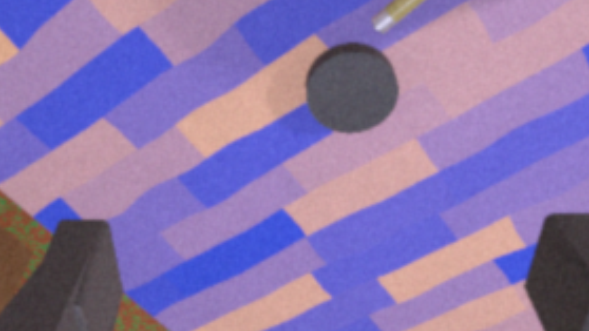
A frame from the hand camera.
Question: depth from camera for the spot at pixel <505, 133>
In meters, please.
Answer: 0.382 meters

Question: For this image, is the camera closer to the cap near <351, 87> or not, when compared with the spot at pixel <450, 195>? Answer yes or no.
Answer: yes

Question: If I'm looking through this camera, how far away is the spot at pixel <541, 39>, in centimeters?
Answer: 34.6 centimeters

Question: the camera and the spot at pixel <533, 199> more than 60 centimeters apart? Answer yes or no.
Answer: no

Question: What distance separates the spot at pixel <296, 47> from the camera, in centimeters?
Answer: 34.7 centimeters

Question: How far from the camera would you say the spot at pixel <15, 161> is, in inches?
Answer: 15.3 inches

